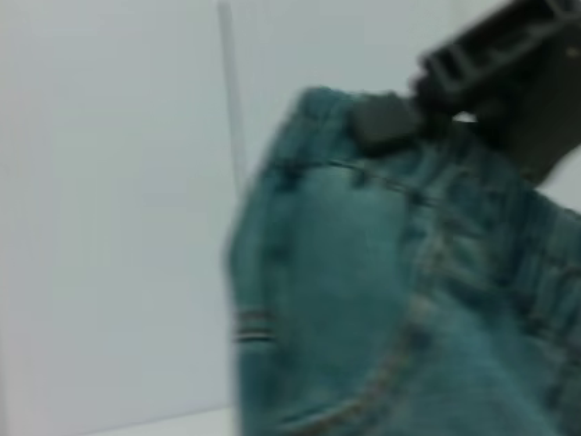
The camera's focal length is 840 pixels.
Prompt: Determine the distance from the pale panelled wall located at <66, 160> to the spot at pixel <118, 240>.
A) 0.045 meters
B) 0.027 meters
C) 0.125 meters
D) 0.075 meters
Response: C)

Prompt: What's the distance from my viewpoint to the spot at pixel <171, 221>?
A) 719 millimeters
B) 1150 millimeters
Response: B)

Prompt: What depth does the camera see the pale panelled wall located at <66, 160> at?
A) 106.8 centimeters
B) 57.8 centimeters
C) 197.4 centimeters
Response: A)

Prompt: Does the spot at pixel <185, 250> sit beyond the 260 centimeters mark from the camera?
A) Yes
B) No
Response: B)

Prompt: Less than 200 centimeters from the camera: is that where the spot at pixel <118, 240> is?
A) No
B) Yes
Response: B)

